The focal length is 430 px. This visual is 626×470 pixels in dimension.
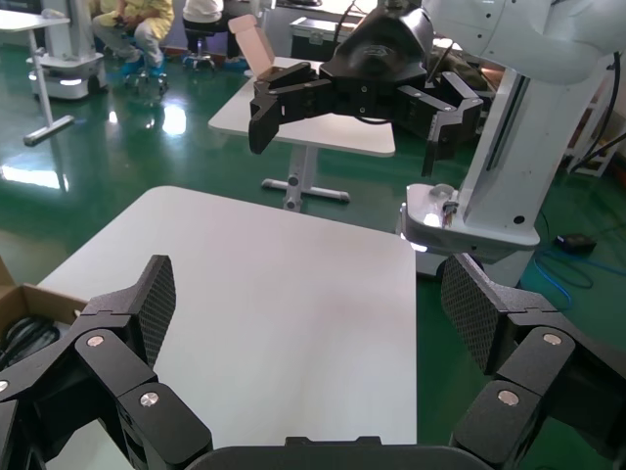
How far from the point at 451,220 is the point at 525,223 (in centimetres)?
29.7

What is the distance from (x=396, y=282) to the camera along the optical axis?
0.79 meters

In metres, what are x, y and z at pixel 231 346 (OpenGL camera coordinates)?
(-0.120, -0.162, -0.610)

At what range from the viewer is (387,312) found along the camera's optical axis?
0.72 meters

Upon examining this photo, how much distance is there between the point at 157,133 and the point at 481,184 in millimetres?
2341

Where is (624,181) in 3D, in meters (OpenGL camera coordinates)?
(2.419, 0.415, -3.513)

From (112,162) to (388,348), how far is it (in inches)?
100.23

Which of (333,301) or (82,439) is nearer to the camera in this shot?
(82,439)

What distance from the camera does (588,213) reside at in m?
3.07

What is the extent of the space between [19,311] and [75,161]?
7.879 feet

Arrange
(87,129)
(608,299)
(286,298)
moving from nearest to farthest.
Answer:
(286,298)
(608,299)
(87,129)

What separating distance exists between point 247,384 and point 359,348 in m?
0.18

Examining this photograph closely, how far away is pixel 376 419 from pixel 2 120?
3605 millimetres

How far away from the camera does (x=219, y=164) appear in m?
2.83

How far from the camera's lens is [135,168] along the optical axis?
2622mm

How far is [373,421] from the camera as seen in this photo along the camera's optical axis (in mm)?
542

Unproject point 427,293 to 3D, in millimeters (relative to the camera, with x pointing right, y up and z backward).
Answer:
(558, -286, -2136)

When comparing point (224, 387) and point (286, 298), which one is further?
point (286, 298)

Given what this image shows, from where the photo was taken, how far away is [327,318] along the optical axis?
685mm

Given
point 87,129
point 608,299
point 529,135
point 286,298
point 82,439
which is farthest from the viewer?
point 87,129

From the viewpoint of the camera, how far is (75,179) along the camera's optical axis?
241.9 centimetres

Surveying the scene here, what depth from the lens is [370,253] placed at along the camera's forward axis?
85.4cm
